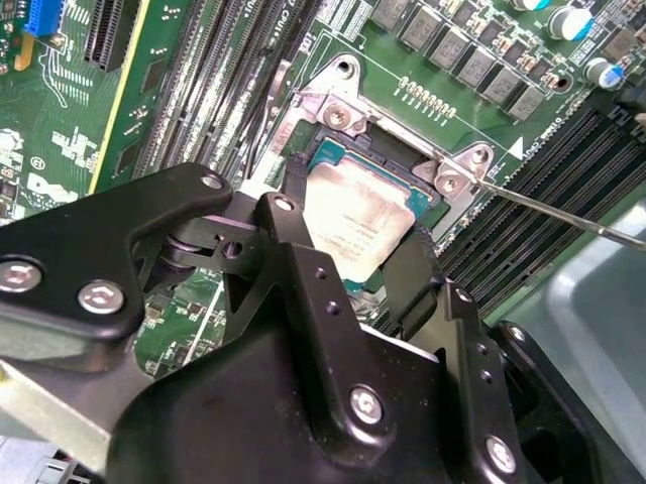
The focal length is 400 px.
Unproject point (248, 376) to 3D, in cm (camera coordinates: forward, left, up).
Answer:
(6.4, 1.2, -2.2)

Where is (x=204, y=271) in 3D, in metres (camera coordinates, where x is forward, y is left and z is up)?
(0.176, 0.051, -0.014)

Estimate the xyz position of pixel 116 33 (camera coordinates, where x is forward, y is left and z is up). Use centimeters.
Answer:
(11.5, 5.9, 6.0)

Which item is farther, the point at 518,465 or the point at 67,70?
the point at 67,70

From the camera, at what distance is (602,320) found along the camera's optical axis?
0.477ft

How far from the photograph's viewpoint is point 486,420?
7.3 cm

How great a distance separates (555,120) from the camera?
133 millimetres

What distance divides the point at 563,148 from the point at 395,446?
0.119m

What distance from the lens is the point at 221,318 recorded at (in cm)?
19.2

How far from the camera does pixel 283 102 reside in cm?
13.2

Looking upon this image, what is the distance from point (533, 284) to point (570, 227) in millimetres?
30

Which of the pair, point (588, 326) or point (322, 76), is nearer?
point (322, 76)

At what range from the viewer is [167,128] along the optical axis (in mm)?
137

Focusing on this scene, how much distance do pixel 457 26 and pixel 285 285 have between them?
0.094 m

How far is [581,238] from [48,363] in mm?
175

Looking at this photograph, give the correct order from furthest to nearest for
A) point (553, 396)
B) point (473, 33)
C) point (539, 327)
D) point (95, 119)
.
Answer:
point (539, 327)
point (95, 119)
point (473, 33)
point (553, 396)

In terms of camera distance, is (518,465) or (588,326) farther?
(588,326)

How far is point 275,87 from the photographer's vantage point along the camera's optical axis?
13.0 centimetres

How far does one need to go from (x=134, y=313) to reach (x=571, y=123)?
5.63 inches

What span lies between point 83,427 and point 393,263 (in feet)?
0.371

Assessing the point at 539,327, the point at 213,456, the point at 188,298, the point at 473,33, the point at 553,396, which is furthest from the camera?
the point at 188,298

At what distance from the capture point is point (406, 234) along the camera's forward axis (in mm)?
150

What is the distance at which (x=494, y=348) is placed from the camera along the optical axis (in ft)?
0.310
